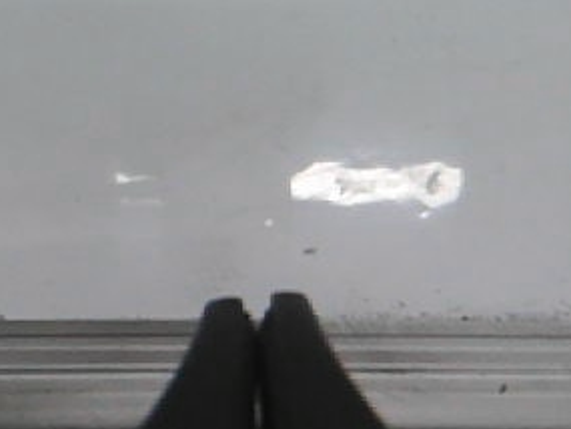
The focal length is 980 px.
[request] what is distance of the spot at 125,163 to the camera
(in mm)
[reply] 175 mm
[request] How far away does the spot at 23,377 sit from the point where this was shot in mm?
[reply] 167 mm
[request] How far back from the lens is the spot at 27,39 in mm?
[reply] 173 mm
